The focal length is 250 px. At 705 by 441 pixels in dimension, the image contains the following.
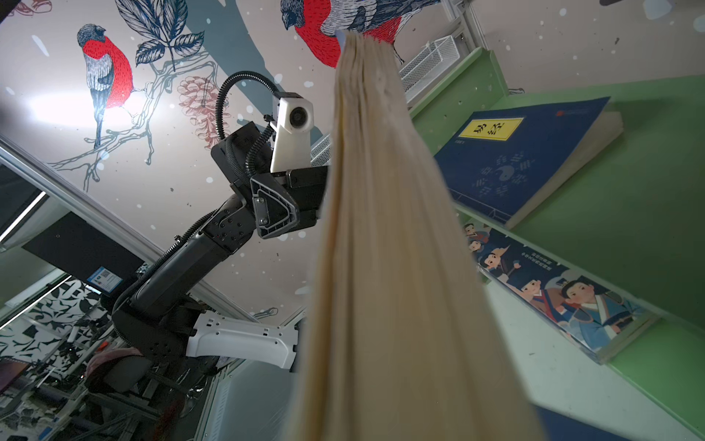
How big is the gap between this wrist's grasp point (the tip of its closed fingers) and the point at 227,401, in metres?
0.93

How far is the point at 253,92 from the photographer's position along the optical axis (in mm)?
630

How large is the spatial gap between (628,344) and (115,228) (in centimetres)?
97.3

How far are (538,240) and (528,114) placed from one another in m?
0.16

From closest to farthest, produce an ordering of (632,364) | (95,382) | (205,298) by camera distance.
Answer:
(632,364)
(205,298)
(95,382)

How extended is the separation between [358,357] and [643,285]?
17.8cm

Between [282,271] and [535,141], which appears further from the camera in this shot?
[282,271]

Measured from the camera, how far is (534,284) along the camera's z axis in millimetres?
301

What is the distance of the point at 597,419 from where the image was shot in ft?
0.99

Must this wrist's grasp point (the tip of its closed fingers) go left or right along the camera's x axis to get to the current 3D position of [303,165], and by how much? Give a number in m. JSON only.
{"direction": "left", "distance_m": 0.060}

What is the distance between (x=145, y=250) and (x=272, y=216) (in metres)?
0.64

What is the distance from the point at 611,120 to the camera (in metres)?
0.21

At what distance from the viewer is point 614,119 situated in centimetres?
21.3

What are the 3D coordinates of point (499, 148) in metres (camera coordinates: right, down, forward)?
(0.171, -0.074, 0.287)

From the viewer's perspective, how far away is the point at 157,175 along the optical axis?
2.125 ft

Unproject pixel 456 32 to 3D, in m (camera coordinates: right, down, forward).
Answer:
(0.275, -0.449, 0.647)

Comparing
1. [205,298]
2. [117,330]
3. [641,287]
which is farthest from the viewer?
[205,298]

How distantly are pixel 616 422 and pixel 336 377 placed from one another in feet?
1.39

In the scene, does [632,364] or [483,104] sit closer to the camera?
[632,364]

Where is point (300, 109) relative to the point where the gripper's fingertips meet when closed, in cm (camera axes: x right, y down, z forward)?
(-5.7, -16.4, 18.7)

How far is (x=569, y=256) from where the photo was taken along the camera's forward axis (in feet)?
0.59

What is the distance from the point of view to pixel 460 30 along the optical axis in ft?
2.11

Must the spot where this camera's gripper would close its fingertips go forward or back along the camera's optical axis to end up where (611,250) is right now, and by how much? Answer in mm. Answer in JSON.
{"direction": "forward", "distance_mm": 71}

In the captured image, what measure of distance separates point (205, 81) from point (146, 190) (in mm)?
309

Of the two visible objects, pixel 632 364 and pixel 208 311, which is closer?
pixel 632 364

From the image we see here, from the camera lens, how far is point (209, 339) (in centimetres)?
45.2

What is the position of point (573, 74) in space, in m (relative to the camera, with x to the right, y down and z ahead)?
(0.474, -0.285, 0.529)
